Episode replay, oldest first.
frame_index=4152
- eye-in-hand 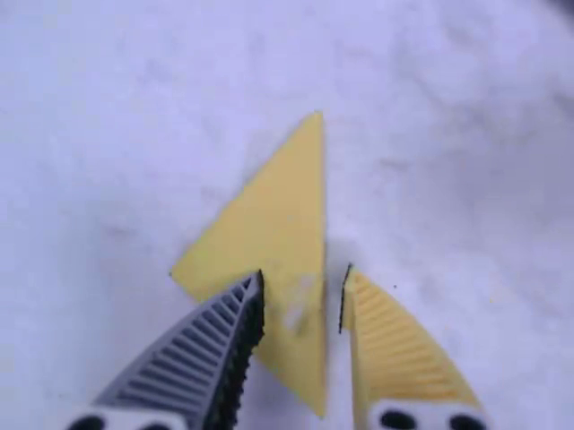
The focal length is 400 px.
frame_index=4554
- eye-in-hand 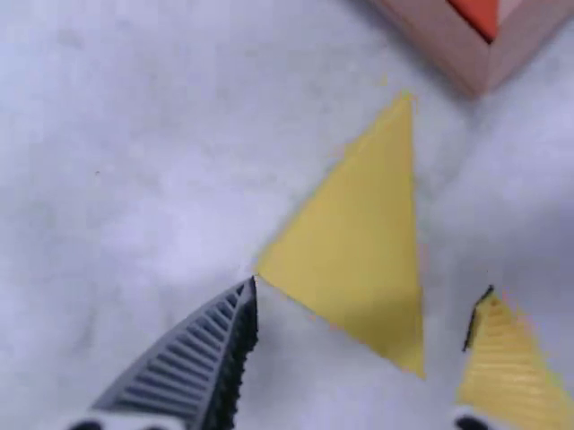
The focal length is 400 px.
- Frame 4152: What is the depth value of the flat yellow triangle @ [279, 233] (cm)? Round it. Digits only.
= 12
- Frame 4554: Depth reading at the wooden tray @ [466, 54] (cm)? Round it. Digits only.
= 11
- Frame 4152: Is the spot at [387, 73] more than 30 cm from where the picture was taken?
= No
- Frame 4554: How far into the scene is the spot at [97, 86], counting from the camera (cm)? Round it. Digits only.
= 12
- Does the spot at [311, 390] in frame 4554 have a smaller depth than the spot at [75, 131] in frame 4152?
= No
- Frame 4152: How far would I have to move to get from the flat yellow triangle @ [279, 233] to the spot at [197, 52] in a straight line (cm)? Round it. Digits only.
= 6
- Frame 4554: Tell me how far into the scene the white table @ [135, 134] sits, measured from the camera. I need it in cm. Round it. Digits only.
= 12
